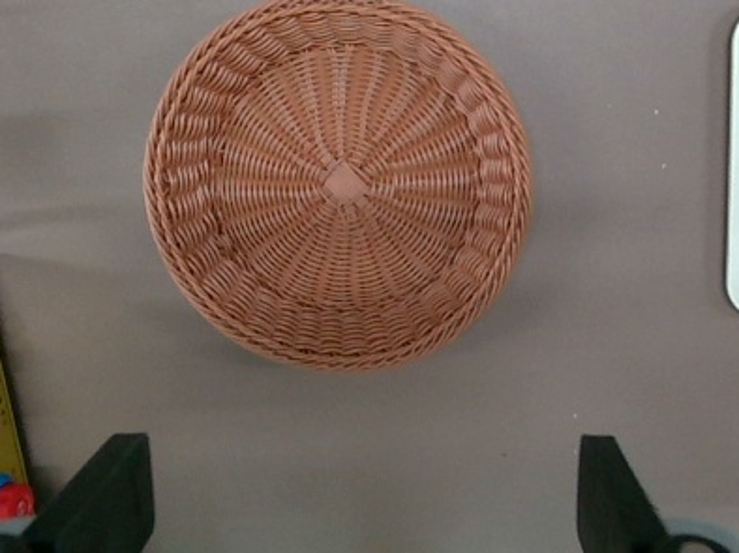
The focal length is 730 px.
fingertip distance (the basket at (338, 177))	436 mm
